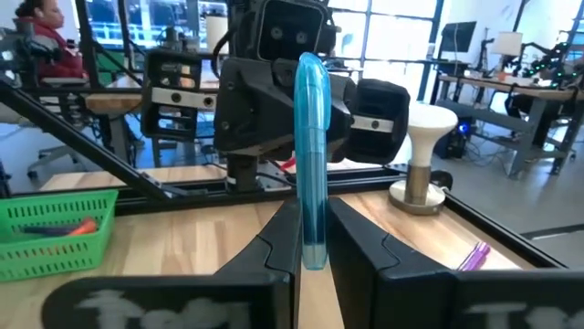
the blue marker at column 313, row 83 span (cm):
8.0
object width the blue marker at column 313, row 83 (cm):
1.0
